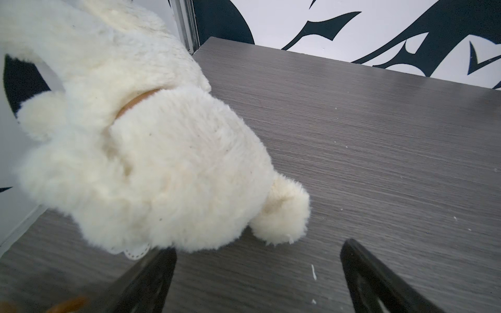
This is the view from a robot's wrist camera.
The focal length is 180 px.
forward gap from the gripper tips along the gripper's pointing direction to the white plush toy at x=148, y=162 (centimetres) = 1.0
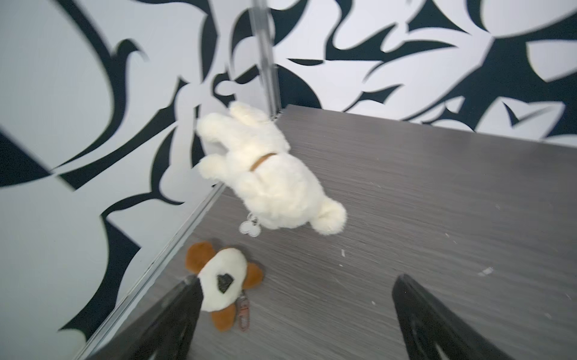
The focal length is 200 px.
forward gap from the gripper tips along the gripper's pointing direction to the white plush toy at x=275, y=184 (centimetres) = 16.7
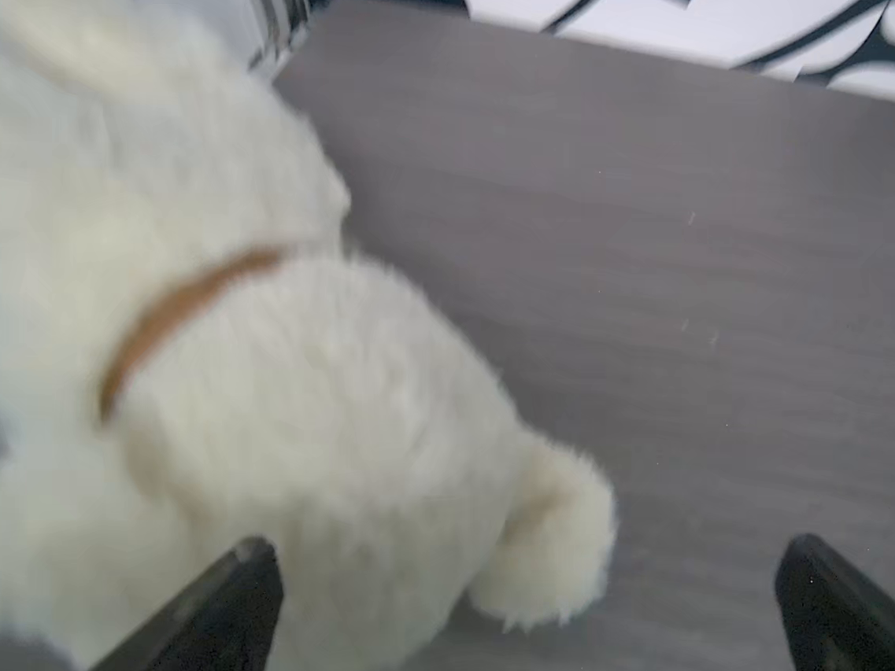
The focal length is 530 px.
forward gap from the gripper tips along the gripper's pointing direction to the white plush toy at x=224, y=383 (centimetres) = 2.5
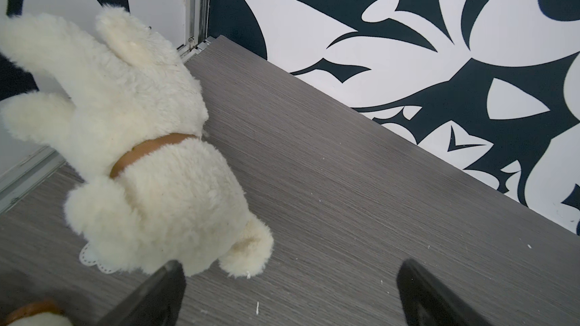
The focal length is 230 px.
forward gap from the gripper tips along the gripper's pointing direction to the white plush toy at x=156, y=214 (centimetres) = 5.7
